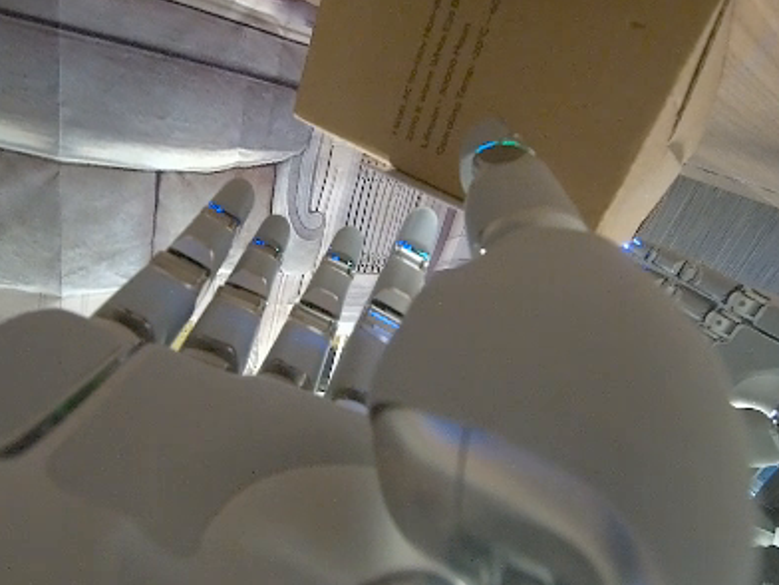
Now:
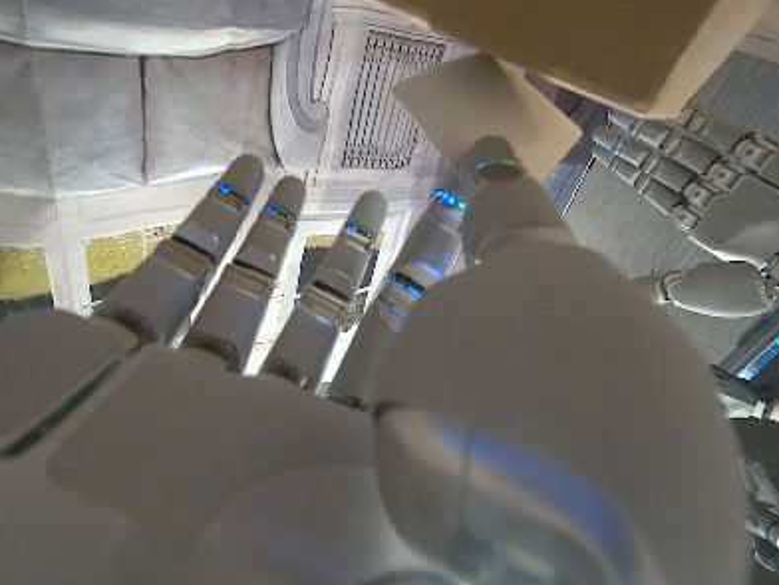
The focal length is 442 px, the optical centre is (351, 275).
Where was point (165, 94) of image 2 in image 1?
[177, 203]
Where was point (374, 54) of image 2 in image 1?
[367, 174]
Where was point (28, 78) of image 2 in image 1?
[54, 187]
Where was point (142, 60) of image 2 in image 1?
[158, 174]
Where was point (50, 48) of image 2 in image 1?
[77, 163]
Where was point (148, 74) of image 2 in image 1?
[162, 186]
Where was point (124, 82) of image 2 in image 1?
[140, 193]
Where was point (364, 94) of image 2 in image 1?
[358, 208]
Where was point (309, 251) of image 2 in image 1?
hidden
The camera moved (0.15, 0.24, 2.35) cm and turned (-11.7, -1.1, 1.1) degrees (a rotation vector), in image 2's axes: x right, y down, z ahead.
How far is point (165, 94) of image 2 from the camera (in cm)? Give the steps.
In image 1: (177, 203)
Lens distortion: small, but non-square pixels can throw off triangulation
Estimated depth ≈ 52.4 cm
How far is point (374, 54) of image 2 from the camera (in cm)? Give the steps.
In image 1: (367, 174)
Lens distortion: small, but non-square pixels can throw off triangulation
Estimated depth ≈ 64.3 cm
